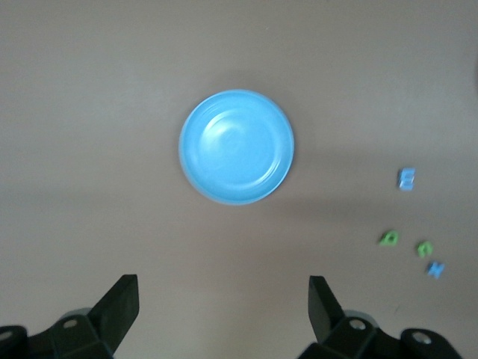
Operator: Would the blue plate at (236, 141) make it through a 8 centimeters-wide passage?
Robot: No.
